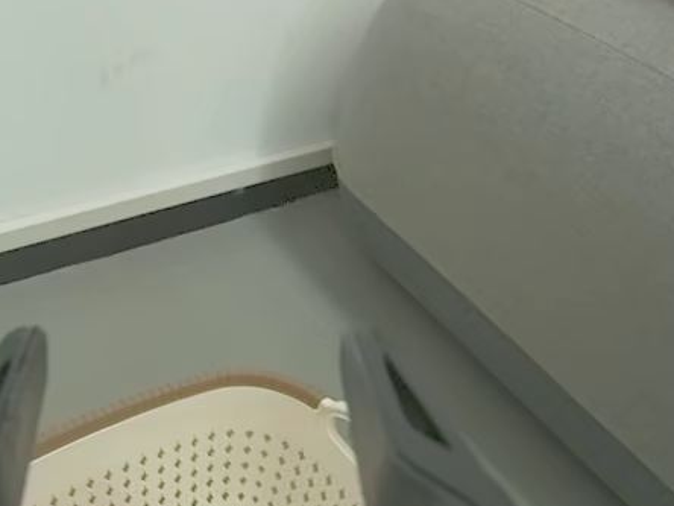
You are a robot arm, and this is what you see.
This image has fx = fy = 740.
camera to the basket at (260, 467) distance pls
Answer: 49.9 cm
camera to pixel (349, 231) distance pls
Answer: 83.6 cm
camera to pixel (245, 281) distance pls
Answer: 75.0 cm
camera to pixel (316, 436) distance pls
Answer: 46.7 cm
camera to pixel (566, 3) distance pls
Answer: 57.1 cm
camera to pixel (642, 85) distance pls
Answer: 52.0 cm
